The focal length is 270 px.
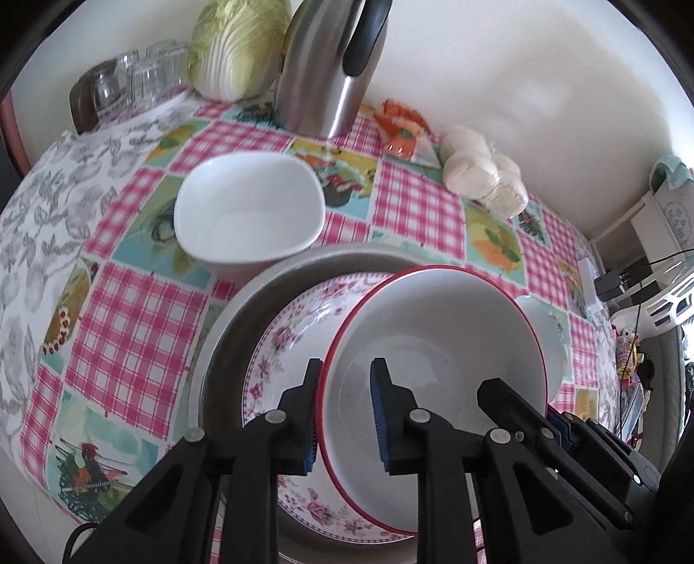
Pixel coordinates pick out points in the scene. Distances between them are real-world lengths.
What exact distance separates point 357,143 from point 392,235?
165 mm

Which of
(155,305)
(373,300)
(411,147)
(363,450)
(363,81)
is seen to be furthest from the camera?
(411,147)

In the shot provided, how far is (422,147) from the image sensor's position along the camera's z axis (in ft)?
1.05

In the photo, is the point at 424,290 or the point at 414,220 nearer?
the point at 424,290

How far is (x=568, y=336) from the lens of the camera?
0.32 meters

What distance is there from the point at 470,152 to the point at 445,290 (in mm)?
284

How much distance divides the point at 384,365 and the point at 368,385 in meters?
0.04

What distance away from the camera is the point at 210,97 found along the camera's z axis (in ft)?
0.92

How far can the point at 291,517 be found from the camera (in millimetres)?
104

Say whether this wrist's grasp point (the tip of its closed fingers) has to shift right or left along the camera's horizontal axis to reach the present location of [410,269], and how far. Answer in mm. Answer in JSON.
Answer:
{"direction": "right", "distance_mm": 27}

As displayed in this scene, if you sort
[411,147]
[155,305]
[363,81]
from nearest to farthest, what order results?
1. [155,305]
2. [363,81]
3. [411,147]

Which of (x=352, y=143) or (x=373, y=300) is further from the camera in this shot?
(x=352, y=143)

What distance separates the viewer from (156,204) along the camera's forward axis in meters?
0.21

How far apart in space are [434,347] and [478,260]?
20.7cm

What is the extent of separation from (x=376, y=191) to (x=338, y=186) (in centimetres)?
4.6

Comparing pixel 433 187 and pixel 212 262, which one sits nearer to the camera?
pixel 212 262

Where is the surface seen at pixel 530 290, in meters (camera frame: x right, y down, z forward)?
(0.267, -0.012, 0.319)

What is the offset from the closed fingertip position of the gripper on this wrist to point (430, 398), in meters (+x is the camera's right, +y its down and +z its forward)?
(0.050, 0.025, 0.015)

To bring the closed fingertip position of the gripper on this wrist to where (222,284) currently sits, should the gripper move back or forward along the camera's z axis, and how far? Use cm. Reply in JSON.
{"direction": "forward", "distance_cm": 7.6}

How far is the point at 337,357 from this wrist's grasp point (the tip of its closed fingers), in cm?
4.2

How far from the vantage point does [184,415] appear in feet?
0.52

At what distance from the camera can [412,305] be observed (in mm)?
127

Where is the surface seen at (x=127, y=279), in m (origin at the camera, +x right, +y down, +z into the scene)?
(-0.196, -0.017, 0.180)

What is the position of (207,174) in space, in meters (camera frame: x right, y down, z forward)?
(-0.112, -0.100, 0.178)

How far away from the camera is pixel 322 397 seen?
0.279ft

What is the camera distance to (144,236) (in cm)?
19.8

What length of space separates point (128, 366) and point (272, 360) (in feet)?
0.44
